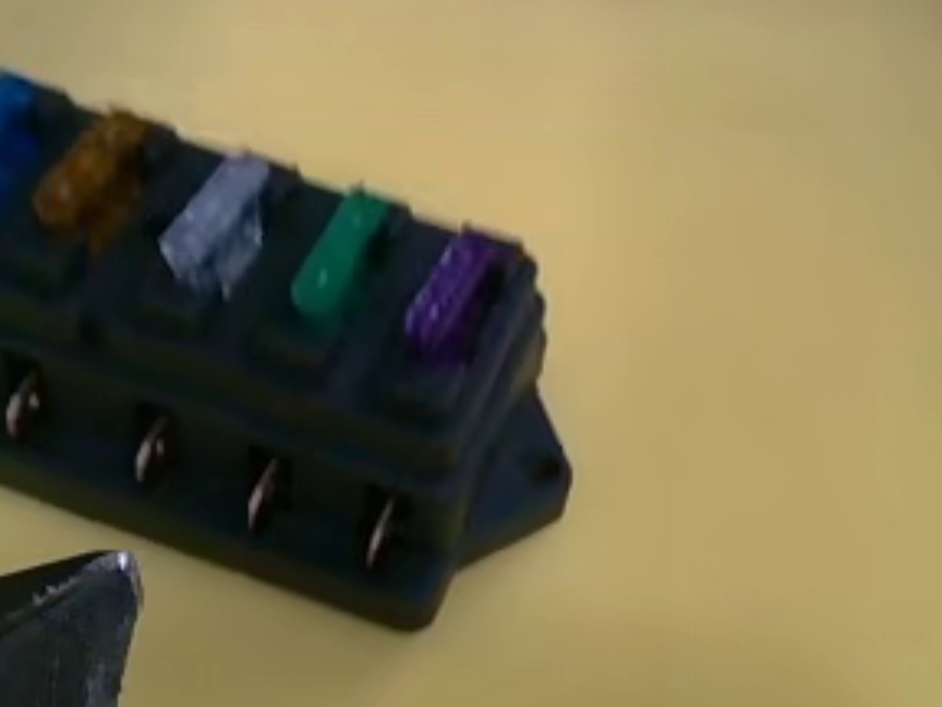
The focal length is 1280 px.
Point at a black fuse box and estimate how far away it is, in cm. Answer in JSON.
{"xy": [214, 351], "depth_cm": 15.0}
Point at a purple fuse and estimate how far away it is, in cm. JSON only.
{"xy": [439, 325], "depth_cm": 14.8}
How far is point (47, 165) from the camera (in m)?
0.161
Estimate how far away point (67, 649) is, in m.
0.088
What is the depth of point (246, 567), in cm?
16.2
